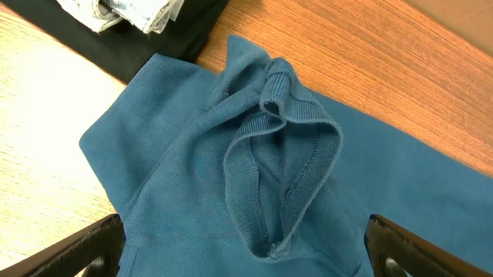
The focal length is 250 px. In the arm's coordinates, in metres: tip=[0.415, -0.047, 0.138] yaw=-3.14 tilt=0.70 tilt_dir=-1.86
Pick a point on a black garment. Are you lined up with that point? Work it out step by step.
Black garment: pixel (119, 49)
Where the gripper would land if lowered straight down: (210, 207)
Gap right in the image: about -0.087 m
Gap up in the image: about 0.134 m
Image right, in the arm's axes = (cos(yaw), sin(yaw)) = (cos(-3.14), sin(-3.14)) = (-1.000, -0.002)
Image up, in the arm's axes = (-sin(yaw), cos(yaw)) = (0.002, -1.000)
Move = gap right * image right + gap up * image up = -0.087 * (-1.000, -0.002) + 0.134 * (0.002, -1.000) = (0.087, -0.134) m
Goal = tip + move = (0.415, -0.047) + (0.087, -0.134) = (0.502, -0.181) m
Distance to move = sqrt(0.087^2 + (-0.134)^2) = 0.160 m
Lined up (within 0.02 m)? 0.160 >= 0.02, so no
